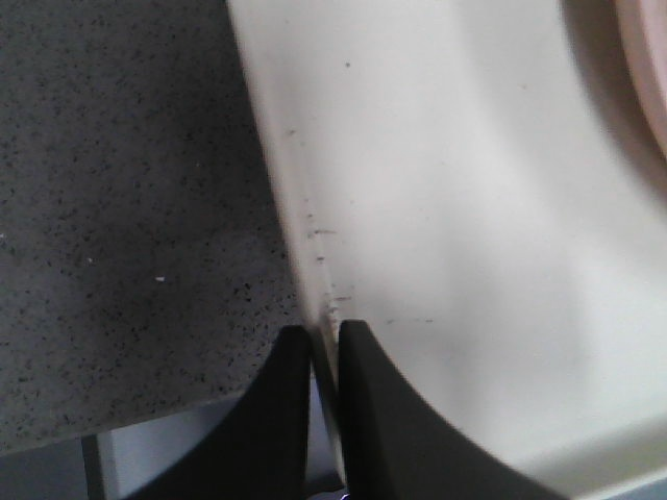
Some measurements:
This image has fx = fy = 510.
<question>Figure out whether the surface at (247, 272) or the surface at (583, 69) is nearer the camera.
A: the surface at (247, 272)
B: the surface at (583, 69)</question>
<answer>B</answer>
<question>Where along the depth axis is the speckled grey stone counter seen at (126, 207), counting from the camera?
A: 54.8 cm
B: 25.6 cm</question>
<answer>B</answer>
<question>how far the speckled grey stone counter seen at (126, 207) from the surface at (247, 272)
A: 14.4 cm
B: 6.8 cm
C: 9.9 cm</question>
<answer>B</answer>
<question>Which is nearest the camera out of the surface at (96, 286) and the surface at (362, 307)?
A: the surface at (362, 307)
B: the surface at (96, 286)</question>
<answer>A</answer>
